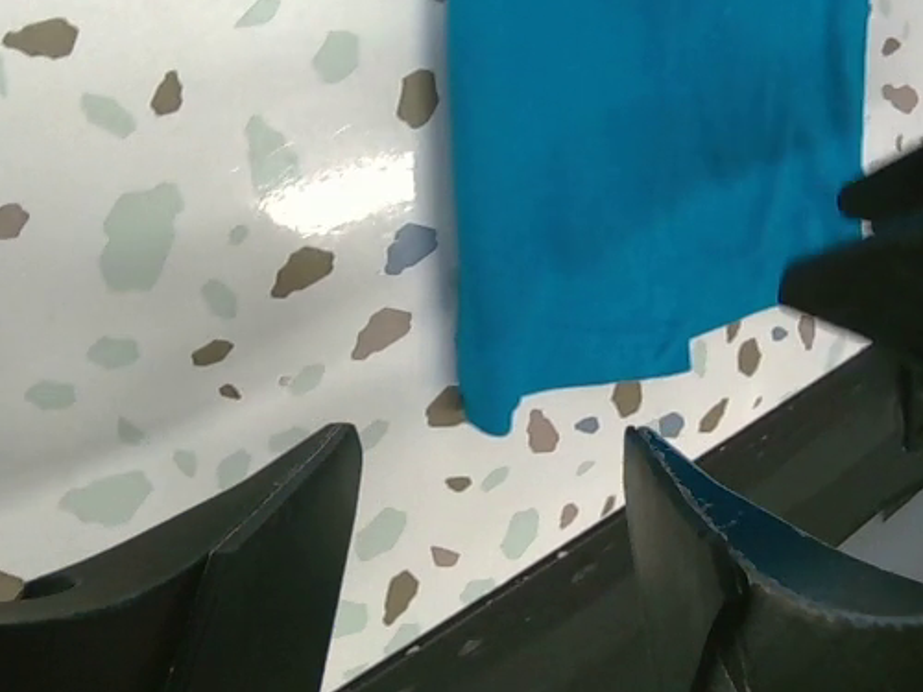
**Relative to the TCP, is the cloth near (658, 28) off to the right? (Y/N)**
Y.

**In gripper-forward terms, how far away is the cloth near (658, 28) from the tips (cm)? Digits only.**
14.9

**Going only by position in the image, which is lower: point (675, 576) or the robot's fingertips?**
Point (675, 576).

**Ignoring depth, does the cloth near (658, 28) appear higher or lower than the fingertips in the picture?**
Higher.

